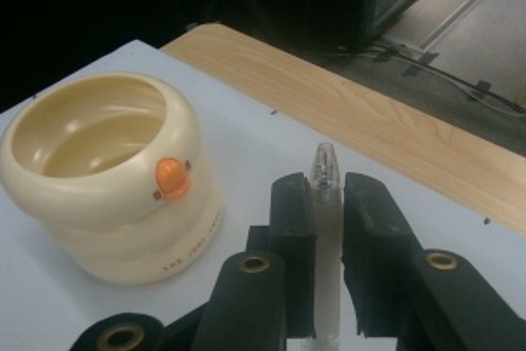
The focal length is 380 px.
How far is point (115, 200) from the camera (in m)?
0.176
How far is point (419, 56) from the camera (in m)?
1.569
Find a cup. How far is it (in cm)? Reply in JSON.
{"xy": [108, 178], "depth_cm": 17.2}
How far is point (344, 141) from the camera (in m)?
0.348
